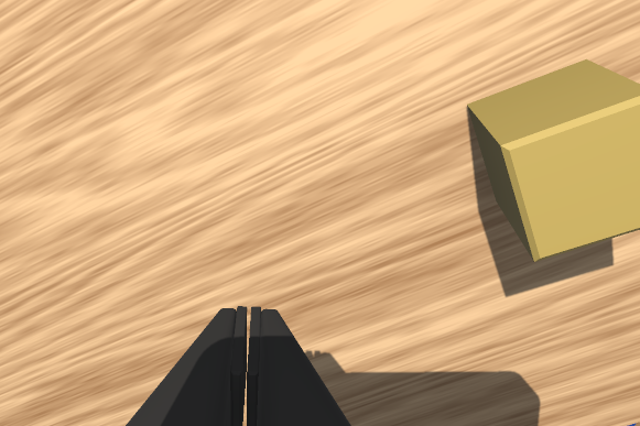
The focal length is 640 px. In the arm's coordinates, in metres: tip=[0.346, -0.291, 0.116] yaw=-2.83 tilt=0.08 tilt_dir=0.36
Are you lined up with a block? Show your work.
Block: at (575, 157)
Spot straight below the gripper: (278, 200)
Offset right in the image ≈ 0.065 m
Offset up in the image ≈ 0.029 m
Image right, in the arm's axes = (cos(yaw), sin(yaw)) = (cos(-2.83), sin(-2.83)) = (-0.952, -0.307)
Image up, in the arm's axes = (-sin(yaw), cos(yaw)) = (0.307, -0.952)
Move = offset right * image right + offset up * image up = 0.065 * (-0.952, -0.307) + 0.029 * (0.307, -0.952) = (-0.053, -0.048) m
Goal = tip + move = (0.346, -0.291) + (-0.053, -0.048) = (0.293, -0.339) m
Distance to move = sqrt((-0.053)^2 + (-0.048)^2) = 0.072 m
Lined up (within 0.02 m)? 0.072 >= 0.02, so no
